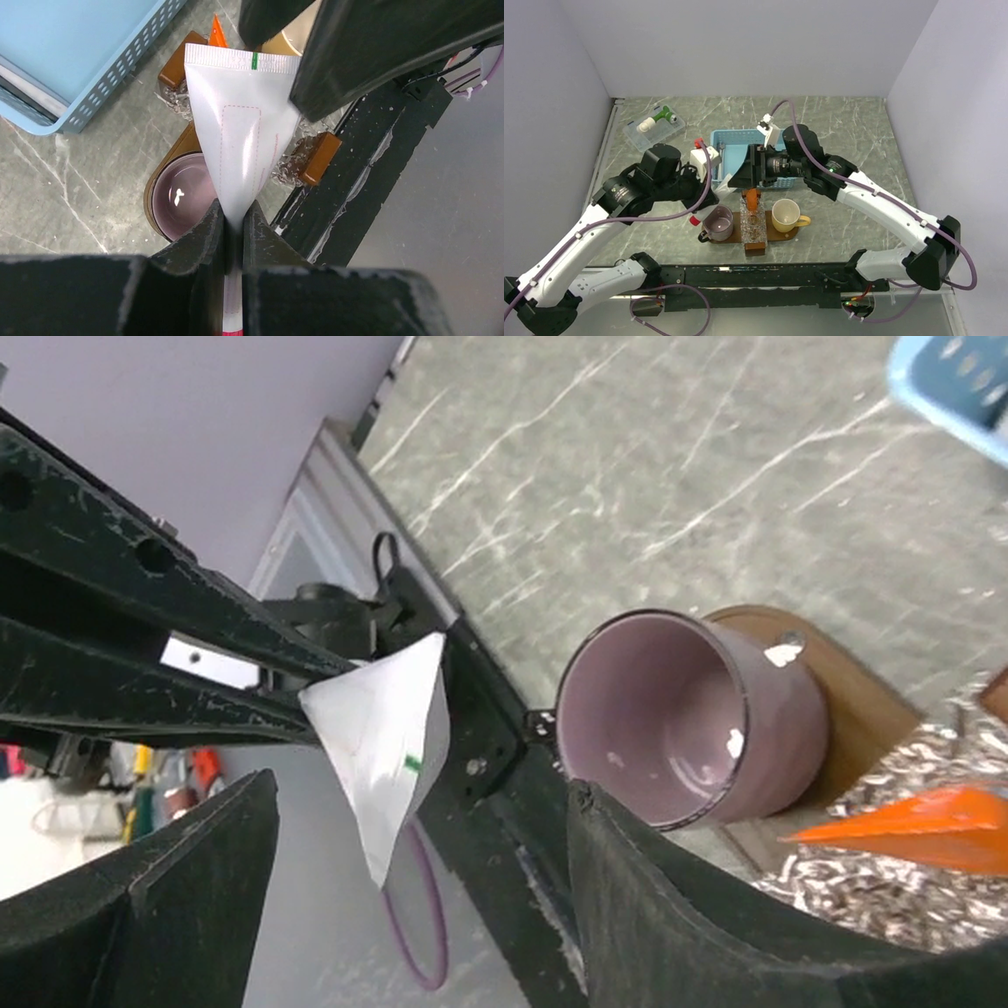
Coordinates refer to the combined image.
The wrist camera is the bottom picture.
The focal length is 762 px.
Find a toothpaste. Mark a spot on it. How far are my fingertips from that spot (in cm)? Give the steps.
Where the fingertips would meet: at (418, 788), depth ≈ 14.9 cm
Toothpaste: at (943, 823), depth ≈ 18.8 cm
Forward = object depth − fingertip depth = 18.8 − 14.9 = 3.9 cm
Right of the fingertips ≈ 13.0 cm
Down from the fingertips ≈ 1.4 cm
Straight-line distance = √(forward² + right² + down²) = √(3.9² + 13.0² + 1.4²) = 13.6 cm
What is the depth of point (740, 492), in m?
0.398
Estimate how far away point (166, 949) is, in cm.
8.9
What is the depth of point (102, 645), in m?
0.170
